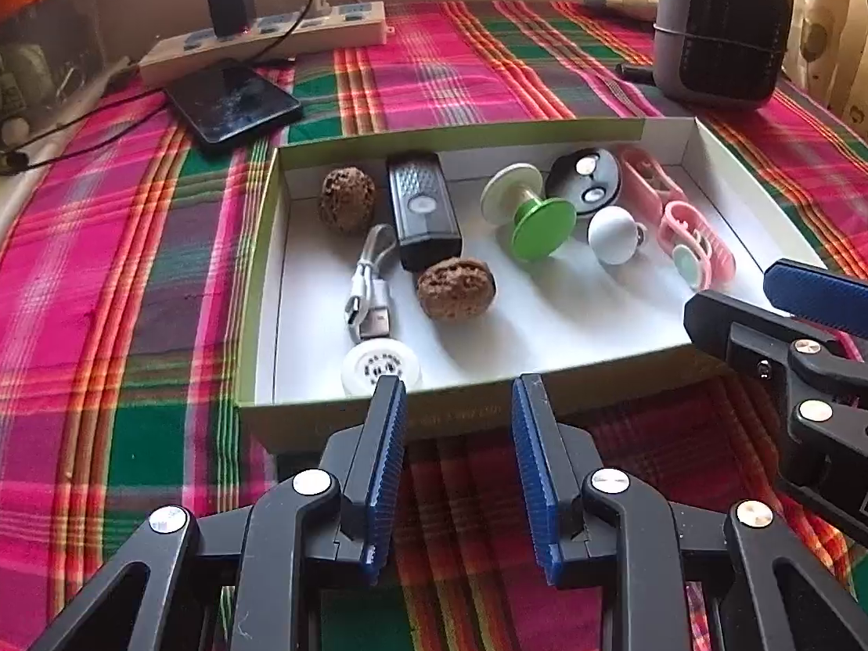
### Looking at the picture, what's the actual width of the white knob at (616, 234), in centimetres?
2.4

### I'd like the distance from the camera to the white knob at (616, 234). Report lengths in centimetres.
20.6

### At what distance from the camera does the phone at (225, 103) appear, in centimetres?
31.9

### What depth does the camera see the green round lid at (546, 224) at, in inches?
8.0

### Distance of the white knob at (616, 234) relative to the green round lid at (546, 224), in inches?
1.3

